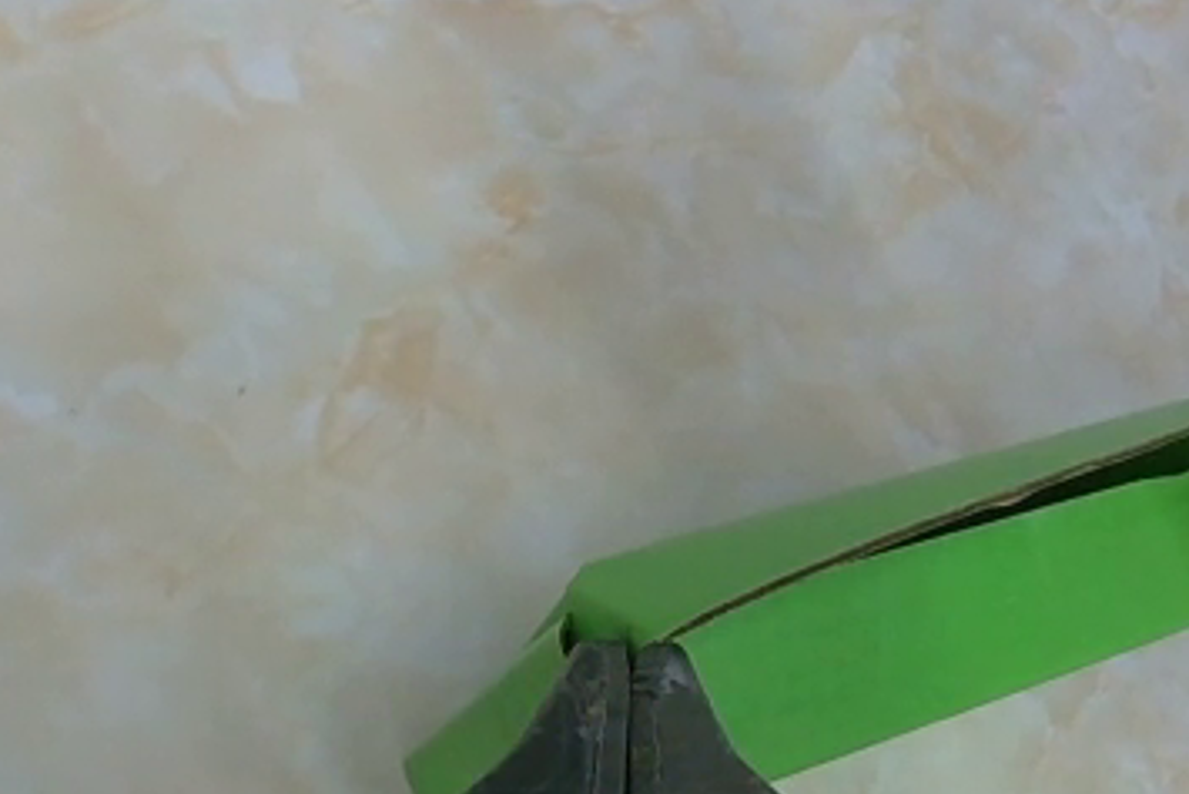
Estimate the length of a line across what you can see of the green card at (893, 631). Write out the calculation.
Physical span ≈ 3.3 cm
Edges: (856, 492), (919, 725)
Span in pixels = √((919 - 856)² + (725 - 492)²) = 241 px
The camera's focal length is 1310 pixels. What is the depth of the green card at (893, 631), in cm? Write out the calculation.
Depth = focal length · physical span / span in pixels = 1310 · 3.3 / 241 = 17.9 cm
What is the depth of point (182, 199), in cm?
24.6
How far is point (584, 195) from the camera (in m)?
0.282
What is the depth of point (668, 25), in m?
0.311
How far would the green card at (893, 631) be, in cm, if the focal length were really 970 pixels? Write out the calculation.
Depth = focal length · physical span / span in pixels = 970 · 3.3 / 241 = 13.3 cm
